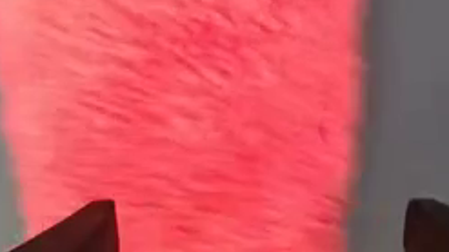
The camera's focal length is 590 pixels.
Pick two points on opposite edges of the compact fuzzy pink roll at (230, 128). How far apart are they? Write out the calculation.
True size ~ 8.9 cm
Opposite edges: (21, 182), (359, 96)
Size in the image = sqrt((359 - 21)**2 + (182 - 96)**2) = 349 px
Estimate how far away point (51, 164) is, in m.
0.152
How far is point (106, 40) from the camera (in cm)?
14.0
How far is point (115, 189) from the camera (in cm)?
14.9
